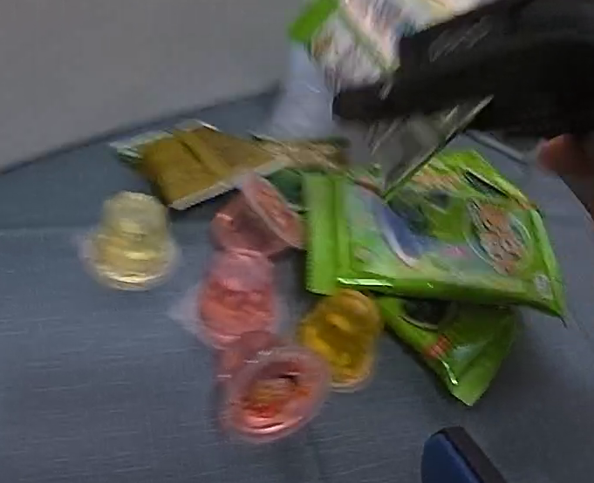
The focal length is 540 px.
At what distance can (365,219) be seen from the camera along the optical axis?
0.28m

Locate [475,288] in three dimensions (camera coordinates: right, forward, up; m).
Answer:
(0.090, 0.258, -0.022)

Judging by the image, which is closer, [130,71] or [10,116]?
[10,116]

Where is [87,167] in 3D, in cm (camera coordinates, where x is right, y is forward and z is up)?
(-12.2, 29.8, 4.5)

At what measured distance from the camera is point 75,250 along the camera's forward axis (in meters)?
0.25

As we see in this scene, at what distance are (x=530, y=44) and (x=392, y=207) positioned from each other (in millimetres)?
152

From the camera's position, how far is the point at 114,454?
0.19 metres

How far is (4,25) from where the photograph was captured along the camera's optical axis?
22.0 centimetres

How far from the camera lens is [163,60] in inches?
12.48

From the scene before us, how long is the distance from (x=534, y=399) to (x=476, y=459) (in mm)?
202

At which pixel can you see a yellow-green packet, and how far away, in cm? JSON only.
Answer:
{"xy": [198, 162], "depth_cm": 29.5}

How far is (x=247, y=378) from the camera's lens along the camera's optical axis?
7.72 inches

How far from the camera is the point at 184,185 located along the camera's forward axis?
28.2cm

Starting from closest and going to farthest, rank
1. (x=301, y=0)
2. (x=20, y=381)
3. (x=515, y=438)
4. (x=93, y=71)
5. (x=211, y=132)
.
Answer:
1. (x=20, y=381)
2. (x=515, y=438)
3. (x=93, y=71)
4. (x=211, y=132)
5. (x=301, y=0)

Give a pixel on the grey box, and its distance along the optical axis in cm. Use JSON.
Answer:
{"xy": [85, 39], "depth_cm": 26.2}

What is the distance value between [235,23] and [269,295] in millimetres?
197

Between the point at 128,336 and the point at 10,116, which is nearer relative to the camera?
the point at 128,336

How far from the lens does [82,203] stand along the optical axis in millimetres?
276
